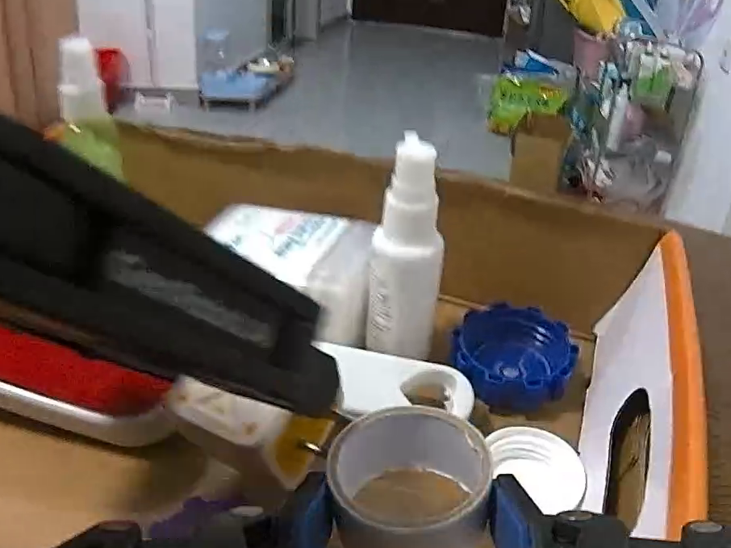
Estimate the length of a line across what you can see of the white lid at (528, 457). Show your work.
Actual size ≈ 4.2 cm
Edge pixels: (493, 431), (584, 498)
Apparent size = sqrt((584 - 493)^2 + (498 - 431)^2) = 113 px
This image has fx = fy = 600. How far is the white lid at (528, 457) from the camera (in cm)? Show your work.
Distance from the camera = focal length * actual size / apparent size = 600 * 4.2 / 113 = 22.3 cm
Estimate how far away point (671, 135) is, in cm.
168.6
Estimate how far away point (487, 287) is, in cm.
28.8
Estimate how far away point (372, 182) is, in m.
0.28
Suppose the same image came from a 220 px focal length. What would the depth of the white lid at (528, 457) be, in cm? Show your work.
Distance from the camera = focal length * actual size / apparent size = 220 * 4.2 / 113 = 8.2 cm
